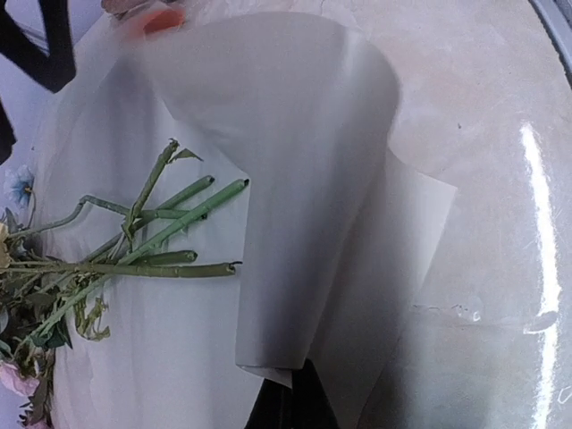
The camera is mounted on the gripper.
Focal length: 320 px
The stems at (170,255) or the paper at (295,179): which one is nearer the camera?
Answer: The paper.
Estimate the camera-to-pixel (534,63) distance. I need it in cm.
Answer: Approx. 8.7cm.
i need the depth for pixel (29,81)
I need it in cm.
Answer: Approx. 47.3cm.
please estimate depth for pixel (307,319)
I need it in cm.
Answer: Approx. 11.9cm.
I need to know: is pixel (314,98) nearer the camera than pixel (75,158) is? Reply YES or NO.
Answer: YES.
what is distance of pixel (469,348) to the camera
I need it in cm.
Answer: Approx. 8.7cm.
